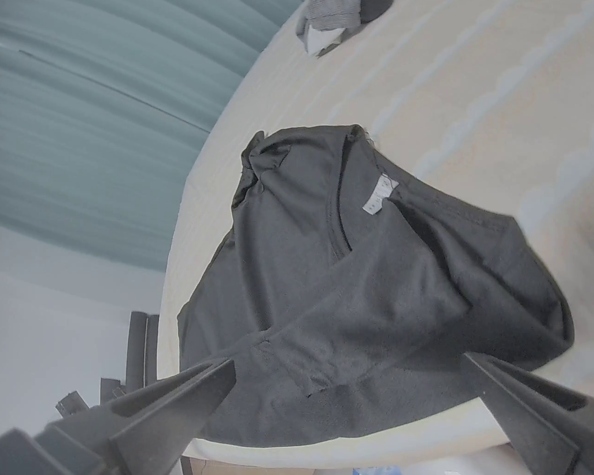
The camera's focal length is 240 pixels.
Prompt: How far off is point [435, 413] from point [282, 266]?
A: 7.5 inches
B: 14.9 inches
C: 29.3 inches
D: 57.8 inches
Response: A

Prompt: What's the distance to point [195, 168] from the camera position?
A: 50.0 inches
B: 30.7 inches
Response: A

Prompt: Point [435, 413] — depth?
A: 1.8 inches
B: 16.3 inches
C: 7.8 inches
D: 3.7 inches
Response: D

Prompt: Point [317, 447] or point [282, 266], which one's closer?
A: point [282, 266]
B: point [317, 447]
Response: B

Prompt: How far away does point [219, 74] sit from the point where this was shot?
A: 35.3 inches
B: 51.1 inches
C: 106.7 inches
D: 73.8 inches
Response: B

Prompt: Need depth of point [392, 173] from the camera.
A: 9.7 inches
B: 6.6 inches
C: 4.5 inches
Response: B

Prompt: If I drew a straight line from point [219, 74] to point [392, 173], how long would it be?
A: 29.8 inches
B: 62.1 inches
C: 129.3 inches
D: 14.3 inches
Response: B

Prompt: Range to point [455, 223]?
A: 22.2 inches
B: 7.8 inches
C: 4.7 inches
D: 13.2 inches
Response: C

